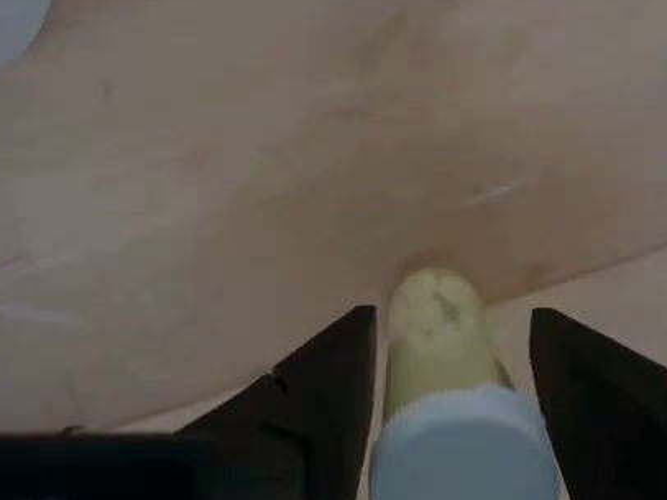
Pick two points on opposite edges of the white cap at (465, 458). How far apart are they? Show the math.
Real size ≈ 2.8 cm
Edge pixels: (373, 458), (552, 458)
Size in pixels = 552 - 373 = 179 px
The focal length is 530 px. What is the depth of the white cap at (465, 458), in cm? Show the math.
Depth = focal length · real size / size in pixels = 530 · 2.8 / 179 = 8.3 cm
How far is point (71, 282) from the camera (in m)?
0.136
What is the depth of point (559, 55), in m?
0.123
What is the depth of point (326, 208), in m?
0.133
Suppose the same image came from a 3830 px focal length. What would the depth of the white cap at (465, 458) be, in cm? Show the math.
Depth = focal length · real size / size in pixels = 3830 · 2.8 / 179 = 59.9 cm
